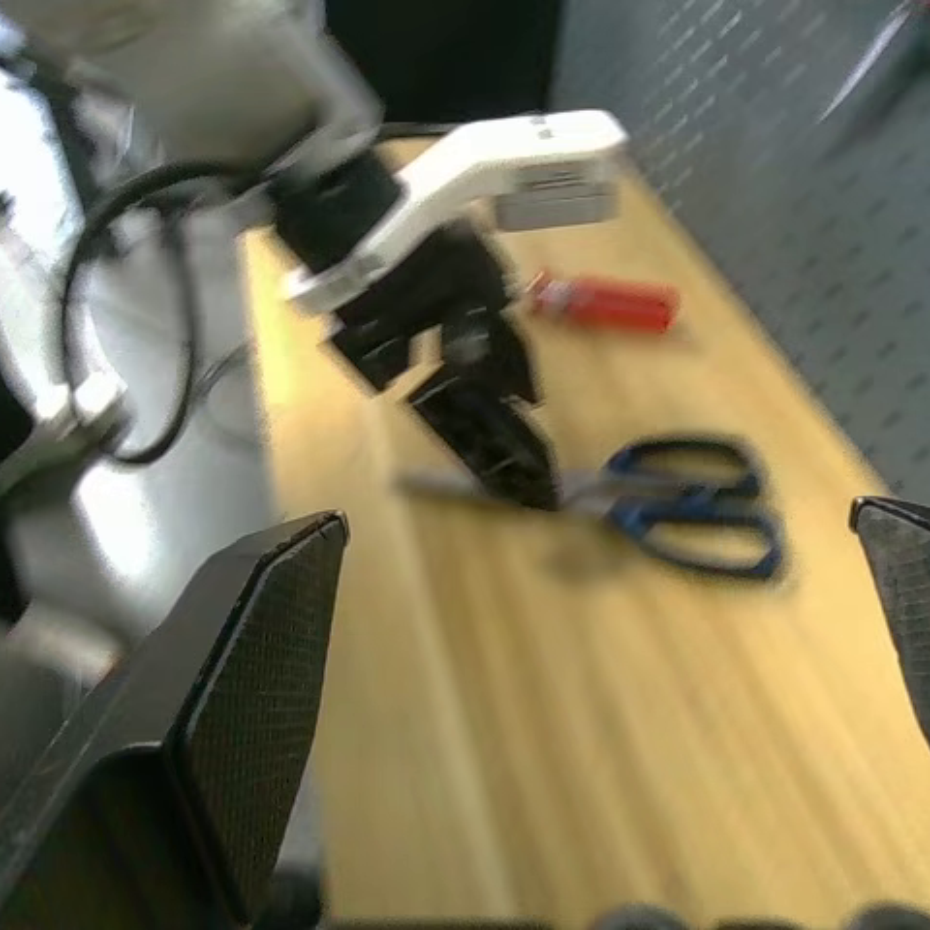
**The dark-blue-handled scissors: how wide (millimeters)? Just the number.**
95

